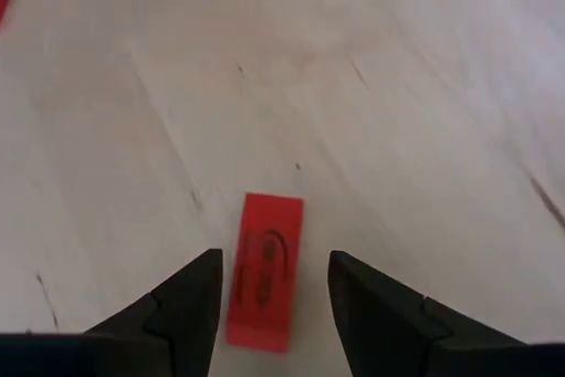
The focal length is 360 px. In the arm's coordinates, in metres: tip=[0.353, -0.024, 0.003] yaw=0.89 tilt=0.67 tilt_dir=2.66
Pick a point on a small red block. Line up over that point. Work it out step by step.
Small red block: pixel (267, 253)
Spot straight below the gripper: (276, 267)
Error right in the image ≈ -0.002 m
Error up in the image ≈ 0.005 m
Image right, in the arm's axes = (cos(yaw), sin(yaw)) = (cos(0.89), sin(0.89)) = (0.629, 0.777)
Image up, in the arm's axes = (-sin(yaw), cos(yaw)) = (-0.777, 0.629)
Move = error right · image right + error up · image up = -0.002 · (0.629, 0.777) + 0.005 · (-0.777, 0.629) = (-0.005, 0.002) m
New position = tip + move = (0.353, -0.024) + (-0.005, 0.002) = (0.348, -0.022) m
Distance to move = √((-0.005)² + 0.002²) = 0.005 m
Already lined up (within 0.02 m)? 0.005 < 0.02, so yes
